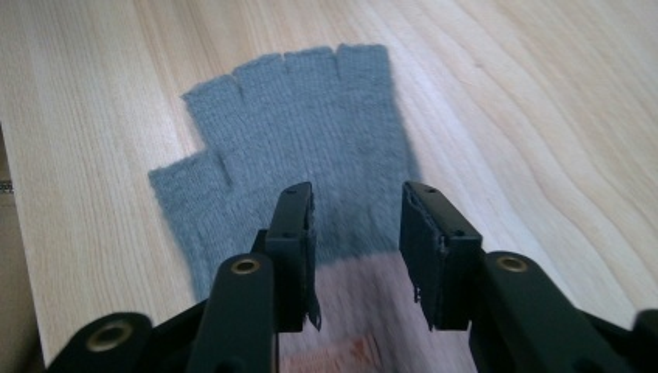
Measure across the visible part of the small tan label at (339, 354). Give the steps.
Real size ≈ 3.4 cm
Opposite edges: (294, 354), (377, 354)
Size in the image = 377 − 294 = 83 px
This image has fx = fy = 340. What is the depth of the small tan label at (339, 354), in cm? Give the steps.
Distance = focal length × real size / size in the image = 340 × 3.4 / 83 = 13.9 cm
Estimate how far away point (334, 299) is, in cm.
14.3
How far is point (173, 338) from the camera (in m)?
0.060
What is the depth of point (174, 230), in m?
0.148
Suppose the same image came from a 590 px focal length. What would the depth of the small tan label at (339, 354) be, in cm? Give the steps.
Distance = focal length × real size / size in the image = 590 × 3.4 / 83 = 24.2 cm
